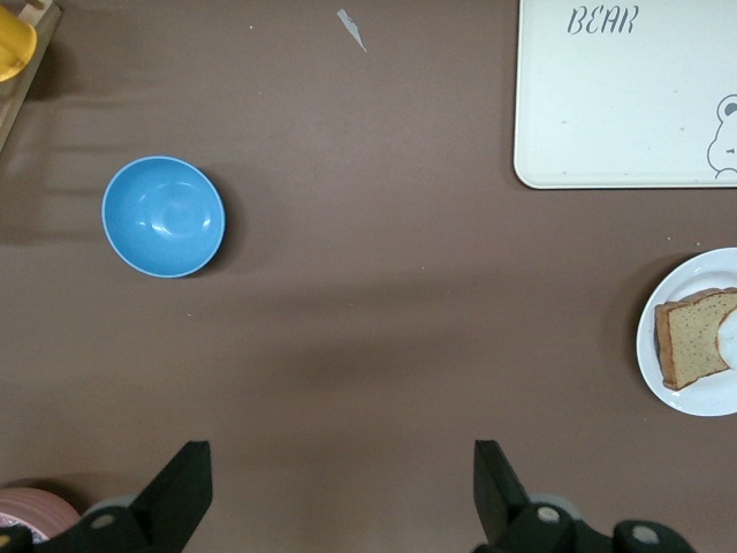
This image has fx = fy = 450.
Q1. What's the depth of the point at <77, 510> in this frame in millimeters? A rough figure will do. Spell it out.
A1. Six hundred thirteen millimetres

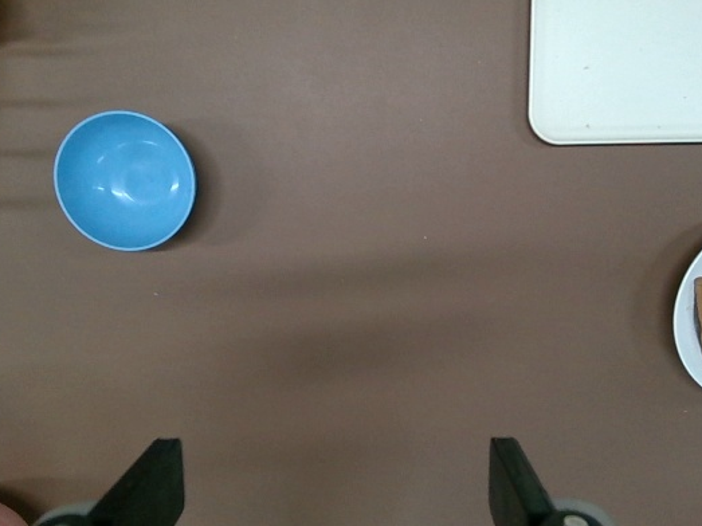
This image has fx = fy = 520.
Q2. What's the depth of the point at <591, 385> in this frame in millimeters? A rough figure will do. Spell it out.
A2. Six hundred millimetres

